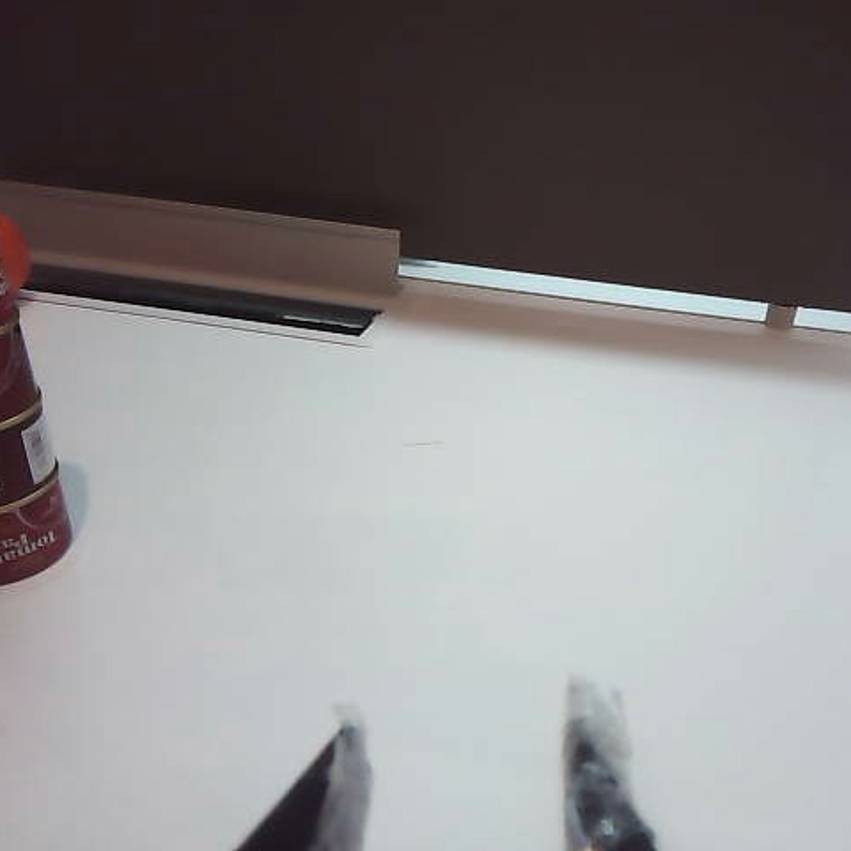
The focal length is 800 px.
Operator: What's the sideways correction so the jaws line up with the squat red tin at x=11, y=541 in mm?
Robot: Left: 213 millimetres.
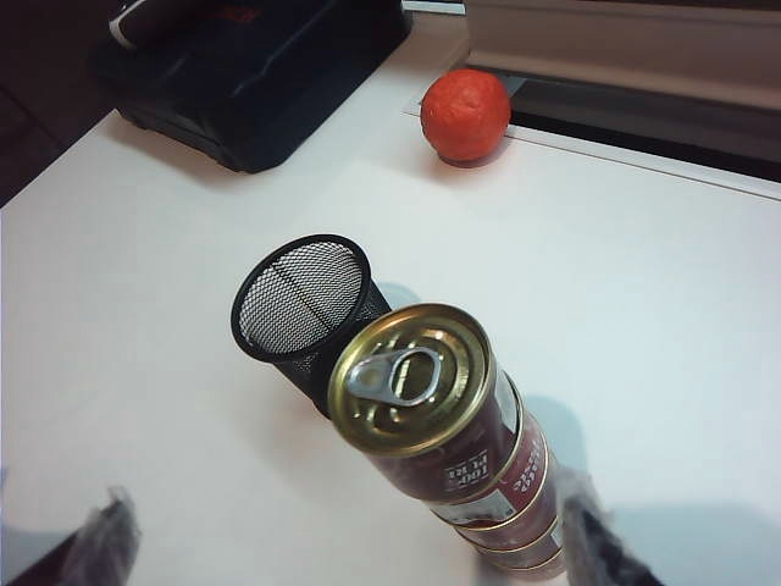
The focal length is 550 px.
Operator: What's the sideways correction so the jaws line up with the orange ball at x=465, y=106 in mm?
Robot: Right: 54 millimetres.
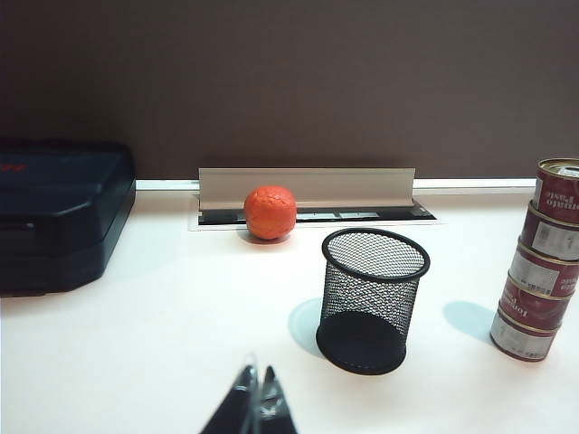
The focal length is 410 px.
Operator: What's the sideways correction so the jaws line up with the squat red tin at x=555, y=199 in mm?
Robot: Right: 206 millimetres.
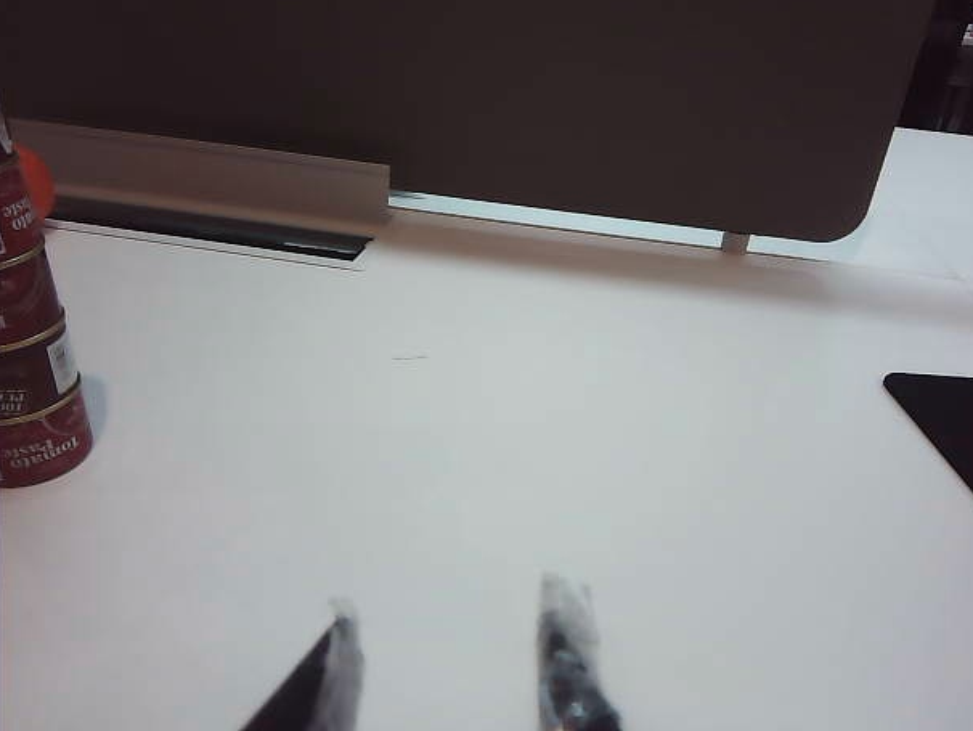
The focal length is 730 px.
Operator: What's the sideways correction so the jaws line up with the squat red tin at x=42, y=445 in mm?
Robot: Left: 211 millimetres.
